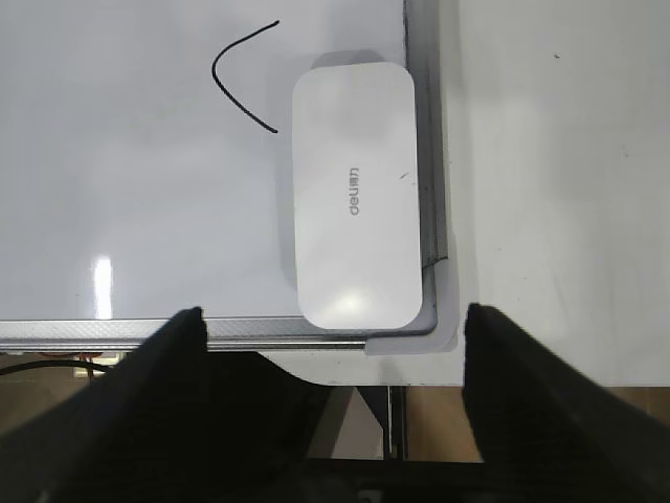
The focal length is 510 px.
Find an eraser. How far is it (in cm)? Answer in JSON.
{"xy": [359, 226], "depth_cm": 24.0}
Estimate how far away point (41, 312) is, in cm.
29.6
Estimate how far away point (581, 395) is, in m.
0.082
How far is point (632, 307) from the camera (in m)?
0.262
